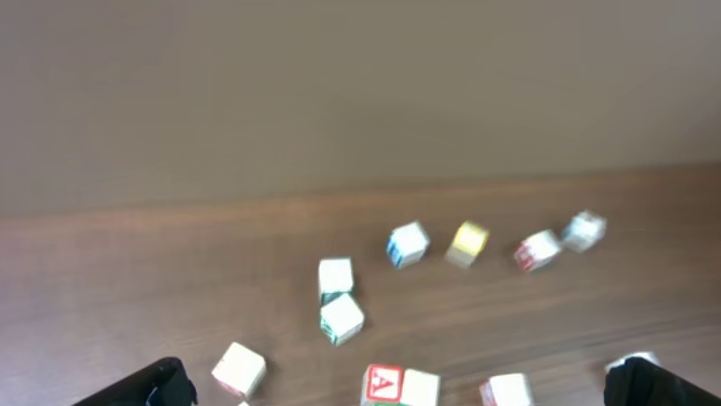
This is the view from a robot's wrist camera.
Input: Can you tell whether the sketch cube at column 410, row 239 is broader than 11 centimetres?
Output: no
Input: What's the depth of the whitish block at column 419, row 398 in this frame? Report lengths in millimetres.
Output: 373 millimetres
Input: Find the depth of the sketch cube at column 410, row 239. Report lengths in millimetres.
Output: 459 millimetres
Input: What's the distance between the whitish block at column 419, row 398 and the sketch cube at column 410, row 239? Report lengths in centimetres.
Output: 15.8 centimetres
